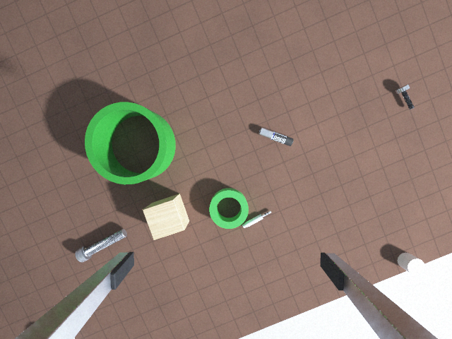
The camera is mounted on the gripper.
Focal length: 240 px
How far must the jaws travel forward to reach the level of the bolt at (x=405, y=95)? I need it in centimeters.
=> 19.1 cm from the fingertips.
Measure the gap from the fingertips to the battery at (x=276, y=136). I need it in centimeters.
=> The gap is 21.0 cm.
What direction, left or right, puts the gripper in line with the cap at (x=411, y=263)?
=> Right for the cap at (x=411, y=263).
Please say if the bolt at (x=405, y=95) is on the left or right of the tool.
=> Confirmed: right.
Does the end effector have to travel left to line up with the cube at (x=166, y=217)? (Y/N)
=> Y
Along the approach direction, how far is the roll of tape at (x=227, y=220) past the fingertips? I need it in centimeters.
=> Approximately 18.1 cm.
